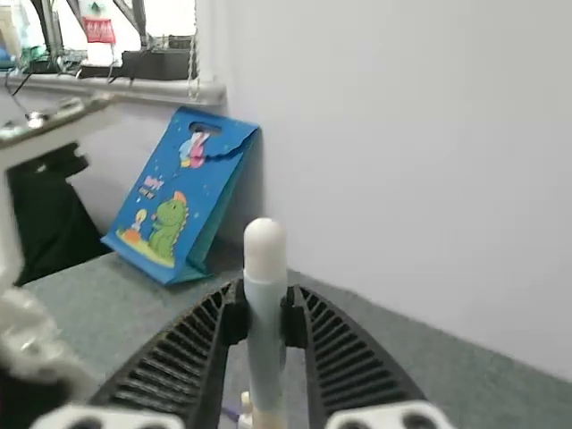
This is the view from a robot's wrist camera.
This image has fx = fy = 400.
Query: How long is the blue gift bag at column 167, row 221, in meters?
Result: Roughly 0.257 m.
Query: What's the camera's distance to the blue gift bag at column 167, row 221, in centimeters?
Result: Roughly 59.7 cm.
